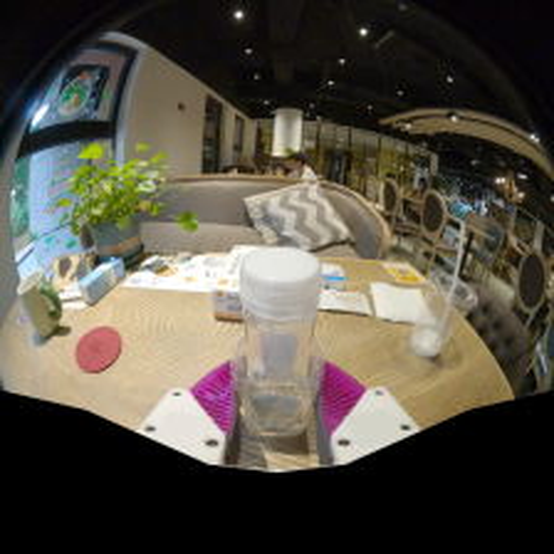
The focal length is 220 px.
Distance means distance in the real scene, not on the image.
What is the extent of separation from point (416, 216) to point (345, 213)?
313.6cm

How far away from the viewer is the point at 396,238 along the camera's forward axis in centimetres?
333.2

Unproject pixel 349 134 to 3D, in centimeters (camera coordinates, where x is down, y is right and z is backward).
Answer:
(-393.6, 201.8, -481.5)

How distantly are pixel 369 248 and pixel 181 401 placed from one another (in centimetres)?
109.0

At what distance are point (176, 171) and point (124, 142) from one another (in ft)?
3.693

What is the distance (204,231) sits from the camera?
1226 millimetres

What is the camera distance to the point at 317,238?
1093mm

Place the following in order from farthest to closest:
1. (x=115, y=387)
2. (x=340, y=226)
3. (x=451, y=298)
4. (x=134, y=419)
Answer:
(x=340, y=226) > (x=451, y=298) > (x=115, y=387) > (x=134, y=419)

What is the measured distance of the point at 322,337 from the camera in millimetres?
282

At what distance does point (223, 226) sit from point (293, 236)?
0.497 m

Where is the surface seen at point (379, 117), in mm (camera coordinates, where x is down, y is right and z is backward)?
(-4353, 2803, -4166)

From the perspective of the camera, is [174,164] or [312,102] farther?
[312,102]

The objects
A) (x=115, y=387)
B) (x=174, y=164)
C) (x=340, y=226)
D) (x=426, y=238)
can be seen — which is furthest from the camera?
(x=174, y=164)

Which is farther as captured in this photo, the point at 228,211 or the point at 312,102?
the point at 312,102

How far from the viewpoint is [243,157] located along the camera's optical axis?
507.5 cm

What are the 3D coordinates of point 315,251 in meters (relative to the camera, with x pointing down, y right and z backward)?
(-0.129, 0.194, -1.090)

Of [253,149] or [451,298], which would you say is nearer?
[451,298]

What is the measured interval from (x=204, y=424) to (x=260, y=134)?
653.6 centimetres

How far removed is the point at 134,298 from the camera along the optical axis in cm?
31.7

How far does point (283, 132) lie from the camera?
4.180 metres

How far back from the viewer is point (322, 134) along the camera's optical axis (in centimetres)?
492.2

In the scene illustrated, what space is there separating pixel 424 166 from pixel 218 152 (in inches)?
225.33

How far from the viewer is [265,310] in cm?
8.7
